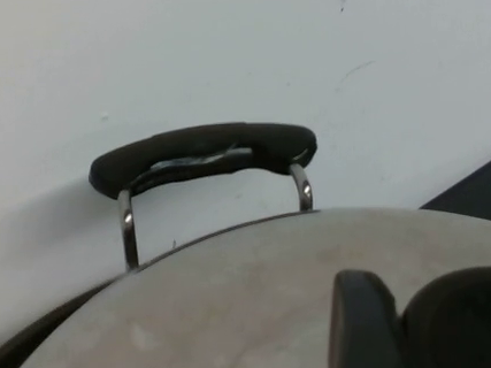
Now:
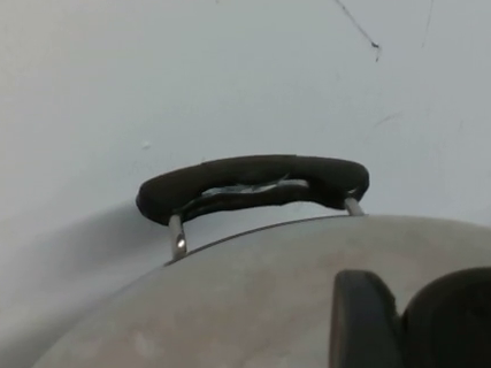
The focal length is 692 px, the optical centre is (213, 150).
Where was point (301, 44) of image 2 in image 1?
[258, 1]
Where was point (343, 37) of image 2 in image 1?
out of view
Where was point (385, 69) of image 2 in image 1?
[351, 18]
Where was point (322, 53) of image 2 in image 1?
[281, 8]
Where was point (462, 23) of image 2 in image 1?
out of view
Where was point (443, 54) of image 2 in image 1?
out of view
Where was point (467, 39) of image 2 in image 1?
out of view
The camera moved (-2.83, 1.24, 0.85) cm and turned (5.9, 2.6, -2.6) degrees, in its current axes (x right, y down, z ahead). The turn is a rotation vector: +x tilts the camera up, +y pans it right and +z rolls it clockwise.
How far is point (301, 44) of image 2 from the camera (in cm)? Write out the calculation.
Same point in image 1: (258, 1)
Lens distortion: small
With the camera's turn undone = (258, 1) rotated by (-5.9, -2.6, 2.6) degrees = (231, 76)
Disparity in x = 231 - 301 = -70 px
Pixels from centre = 231 - 213 = 18 px
Depth = (focal length * move right - pixels from centre * move ahead) / disparity = (692 * (-2.83) - 18 * 0.85) / (-70) = (-1958.36 - 15.3) / (-70) = -1973.66 / (-70) = 28.2 cm
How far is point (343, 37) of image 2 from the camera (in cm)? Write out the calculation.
Same point in image 1: out of view, so can't triangulate
Depth by eye ~ 29.6 cm
